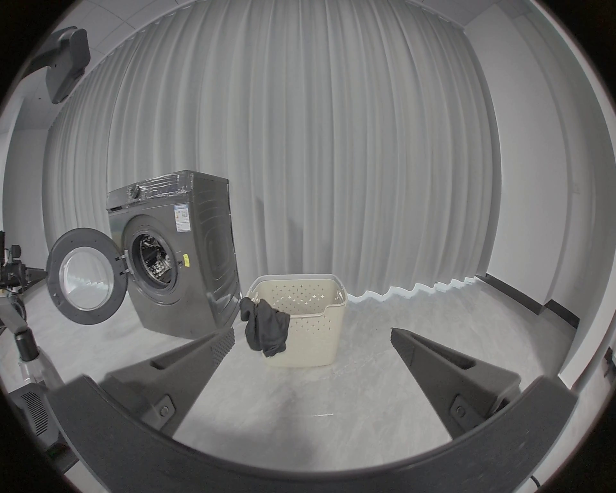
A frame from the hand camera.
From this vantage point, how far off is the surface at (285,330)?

20.7 in

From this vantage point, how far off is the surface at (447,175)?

36.0 in

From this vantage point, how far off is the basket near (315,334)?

22.9 in

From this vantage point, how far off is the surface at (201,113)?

32.1 in

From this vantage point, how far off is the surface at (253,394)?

19.8 in

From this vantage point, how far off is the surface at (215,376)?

21.9 in

